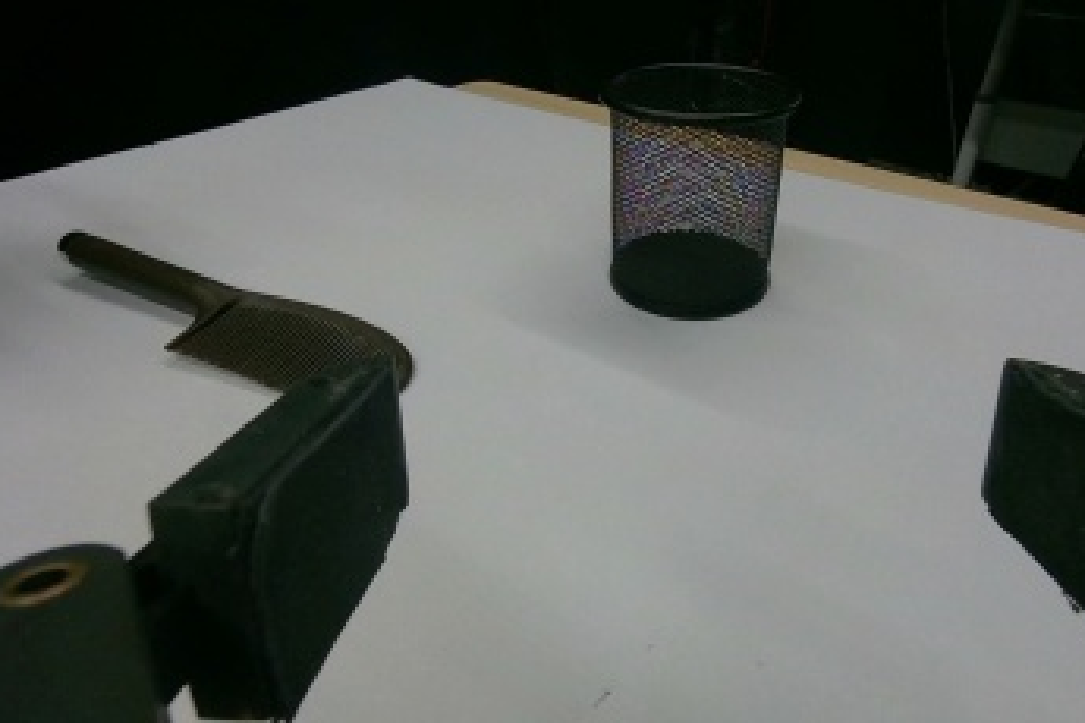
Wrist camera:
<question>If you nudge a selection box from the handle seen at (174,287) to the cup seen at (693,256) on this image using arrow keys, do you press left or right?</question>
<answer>Right.</answer>
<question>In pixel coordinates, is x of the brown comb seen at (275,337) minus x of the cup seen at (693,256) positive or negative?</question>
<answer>Negative.</answer>
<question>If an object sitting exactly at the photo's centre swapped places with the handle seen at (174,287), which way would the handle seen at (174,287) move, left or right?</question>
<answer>Right.</answer>
